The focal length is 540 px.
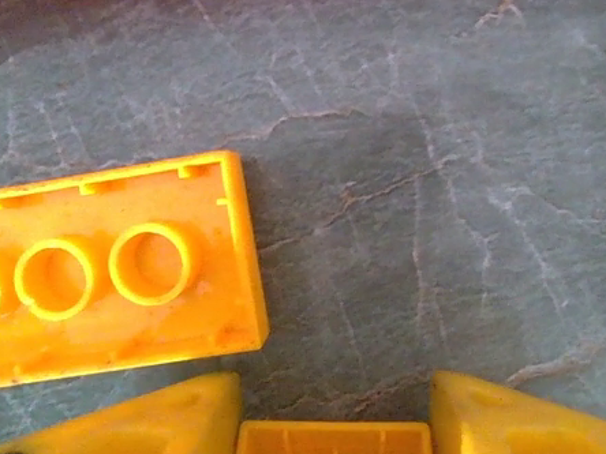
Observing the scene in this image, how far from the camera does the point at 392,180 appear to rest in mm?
94

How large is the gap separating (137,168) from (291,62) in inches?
1.28

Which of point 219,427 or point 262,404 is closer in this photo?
point 219,427

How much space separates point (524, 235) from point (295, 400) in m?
0.051

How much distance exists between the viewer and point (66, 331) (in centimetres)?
9.7

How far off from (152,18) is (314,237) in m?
0.049

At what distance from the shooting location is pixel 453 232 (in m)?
0.094

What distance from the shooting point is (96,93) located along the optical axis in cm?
9.8

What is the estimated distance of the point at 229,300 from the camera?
9.3cm

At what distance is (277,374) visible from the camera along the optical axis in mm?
99

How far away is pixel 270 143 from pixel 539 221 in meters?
0.050

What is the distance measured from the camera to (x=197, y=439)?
0.070 meters

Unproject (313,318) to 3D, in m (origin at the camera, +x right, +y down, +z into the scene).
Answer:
(0.002, 0.016, 0.098)

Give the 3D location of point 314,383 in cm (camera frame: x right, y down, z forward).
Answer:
(0.2, 2.9, 9.9)

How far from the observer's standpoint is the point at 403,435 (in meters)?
0.089

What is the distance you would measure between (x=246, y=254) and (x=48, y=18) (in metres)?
0.057

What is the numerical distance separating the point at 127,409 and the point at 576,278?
7.7 centimetres

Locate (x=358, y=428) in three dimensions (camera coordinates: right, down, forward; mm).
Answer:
(9, 33, 90)

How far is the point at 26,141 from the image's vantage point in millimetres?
100
